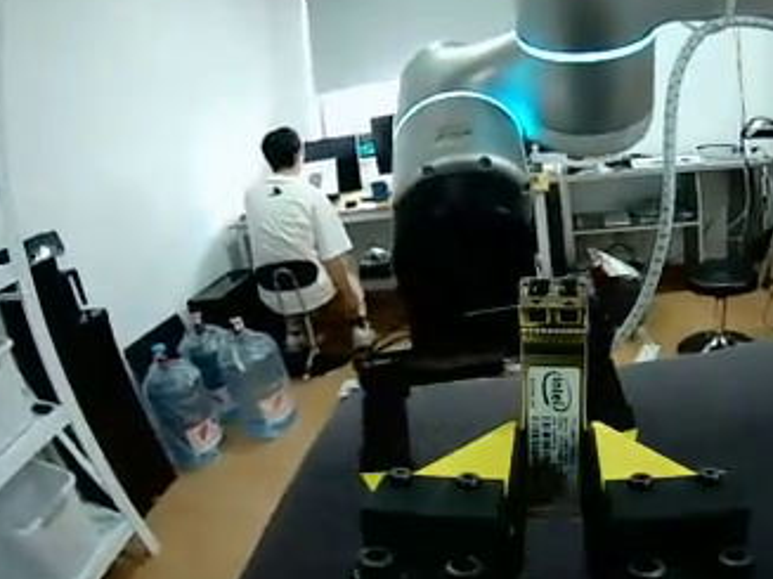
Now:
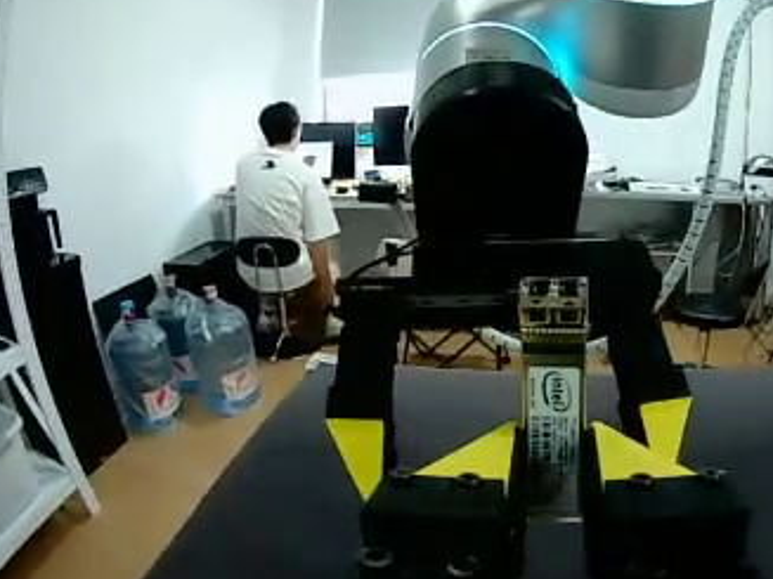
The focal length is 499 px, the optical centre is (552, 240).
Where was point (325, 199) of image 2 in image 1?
[334, 217]
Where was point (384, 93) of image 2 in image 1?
[379, 102]
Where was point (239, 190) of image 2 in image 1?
[250, 219]
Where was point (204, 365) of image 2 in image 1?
[240, 393]
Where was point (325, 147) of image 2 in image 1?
[328, 164]
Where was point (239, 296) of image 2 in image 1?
[265, 321]
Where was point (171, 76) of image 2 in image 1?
[168, 118]
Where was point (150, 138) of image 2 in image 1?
[156, 181]
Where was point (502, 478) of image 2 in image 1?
on the gripper
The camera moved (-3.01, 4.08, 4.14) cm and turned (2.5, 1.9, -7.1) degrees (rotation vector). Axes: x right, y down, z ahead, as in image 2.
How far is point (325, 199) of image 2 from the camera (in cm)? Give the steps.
Match in image 1: (334, 217)
Lens distortion: too large to triangulate
Estimated depth ≈ 212.3 cm
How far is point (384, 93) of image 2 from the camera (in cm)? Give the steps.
Match in image 1: (379, 102)
Lens distortion: too large to triangulate
Estimated depth ≈ 286.9 cm
